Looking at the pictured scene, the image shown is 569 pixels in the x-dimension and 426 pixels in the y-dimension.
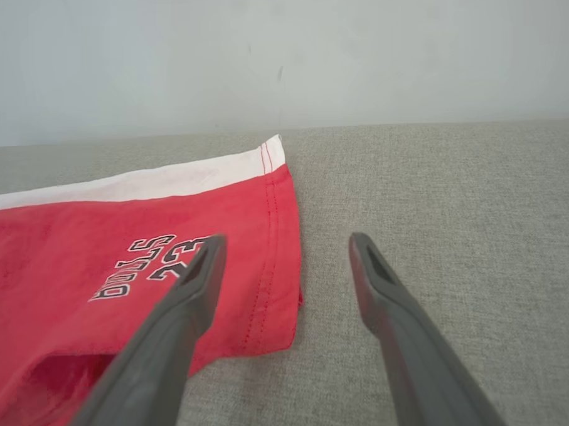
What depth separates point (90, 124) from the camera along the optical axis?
0.542 m

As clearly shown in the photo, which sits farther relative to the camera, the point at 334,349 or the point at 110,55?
the point at 110,55

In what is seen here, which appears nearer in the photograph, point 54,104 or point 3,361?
point 3,361

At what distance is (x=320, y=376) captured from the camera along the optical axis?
4.82 inches

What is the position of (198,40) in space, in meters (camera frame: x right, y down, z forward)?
(-0.106, -0.216, 0.400)

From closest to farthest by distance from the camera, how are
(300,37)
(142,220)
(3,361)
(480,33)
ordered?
(3,361) < (142,220) < (480,33) < (300,37)

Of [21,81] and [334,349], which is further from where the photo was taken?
[21,81]

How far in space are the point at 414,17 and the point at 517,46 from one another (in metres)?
0.112

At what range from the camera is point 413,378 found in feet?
0.197

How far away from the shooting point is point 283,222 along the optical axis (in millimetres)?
182

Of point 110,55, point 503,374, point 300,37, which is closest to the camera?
point 503,374

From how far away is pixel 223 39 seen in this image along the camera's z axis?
0.392 m

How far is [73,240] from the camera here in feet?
0.643

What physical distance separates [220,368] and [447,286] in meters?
0.112

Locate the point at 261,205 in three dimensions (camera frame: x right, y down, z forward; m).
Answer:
(-0.014, -0.004, 0.196)

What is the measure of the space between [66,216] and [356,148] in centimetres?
21.3

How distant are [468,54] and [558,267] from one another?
28.9 cm

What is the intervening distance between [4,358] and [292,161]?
0.682ft

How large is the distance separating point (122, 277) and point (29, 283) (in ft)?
0.207

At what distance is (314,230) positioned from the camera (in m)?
0.183

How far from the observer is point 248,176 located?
0.219 metres

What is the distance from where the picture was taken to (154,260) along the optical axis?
0.171 metres

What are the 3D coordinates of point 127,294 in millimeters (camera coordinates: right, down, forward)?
(-76, 40, 150)
